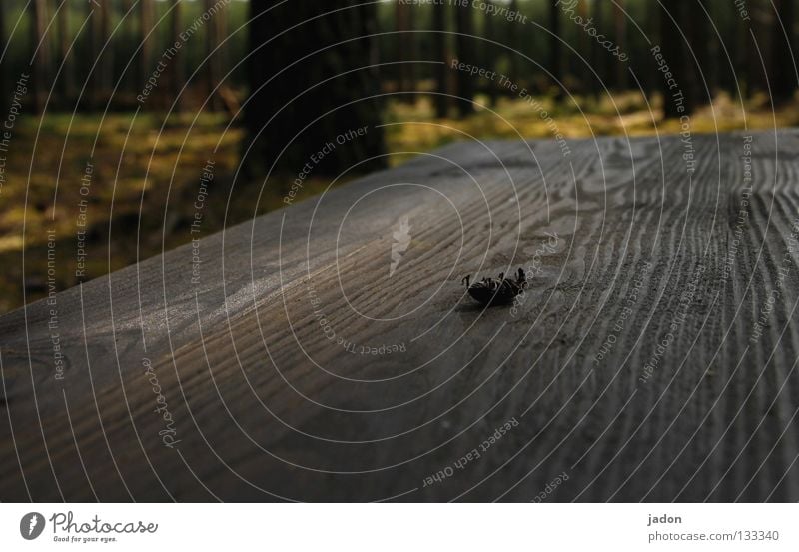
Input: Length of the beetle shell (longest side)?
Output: 1.8cm.
